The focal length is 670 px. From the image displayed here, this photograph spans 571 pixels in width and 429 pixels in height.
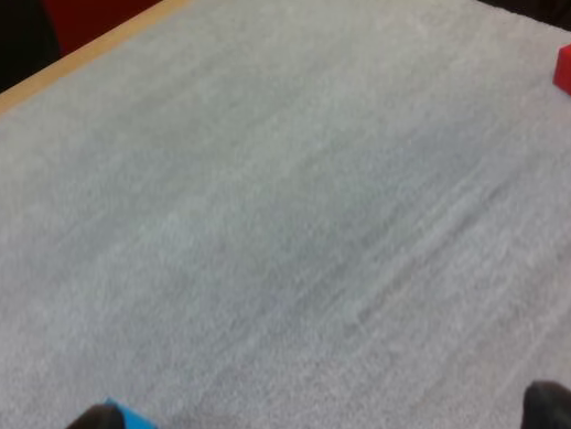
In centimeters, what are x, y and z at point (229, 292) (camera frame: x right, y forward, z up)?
(-3.7, 45.0, -5.3)

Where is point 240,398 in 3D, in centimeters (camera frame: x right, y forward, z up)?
(-2.7, 40.1, -11.0)

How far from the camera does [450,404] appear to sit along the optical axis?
38.7cm

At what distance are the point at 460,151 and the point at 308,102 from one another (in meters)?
0.134

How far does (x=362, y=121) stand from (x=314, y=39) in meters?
0.120

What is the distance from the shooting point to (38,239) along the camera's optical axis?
19.53 inches

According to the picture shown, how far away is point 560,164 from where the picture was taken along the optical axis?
49.3 centimetres

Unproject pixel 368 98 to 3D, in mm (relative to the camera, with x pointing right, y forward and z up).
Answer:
(69, 560, 97)

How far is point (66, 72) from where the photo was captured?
622 millimetres

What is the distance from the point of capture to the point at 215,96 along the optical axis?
0.581 m

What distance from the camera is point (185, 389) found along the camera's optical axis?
40.8cm

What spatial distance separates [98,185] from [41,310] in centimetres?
11.3

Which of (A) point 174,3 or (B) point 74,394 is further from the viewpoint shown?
(A) point 174,3

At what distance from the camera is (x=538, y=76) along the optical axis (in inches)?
21.94

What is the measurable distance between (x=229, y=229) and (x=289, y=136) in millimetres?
103

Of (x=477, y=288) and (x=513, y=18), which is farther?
(x=513, y=18)

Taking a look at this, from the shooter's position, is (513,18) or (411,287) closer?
(411,287)

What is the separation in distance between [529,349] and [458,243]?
86 mm

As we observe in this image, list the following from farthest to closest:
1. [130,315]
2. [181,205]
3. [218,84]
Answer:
[218,84], [181,205], [130,315]

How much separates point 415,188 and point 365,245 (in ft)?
0.209

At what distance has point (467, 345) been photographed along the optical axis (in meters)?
0.409

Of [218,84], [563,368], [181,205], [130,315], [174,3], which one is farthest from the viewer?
[174,3]

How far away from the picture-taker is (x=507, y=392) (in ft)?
1.274
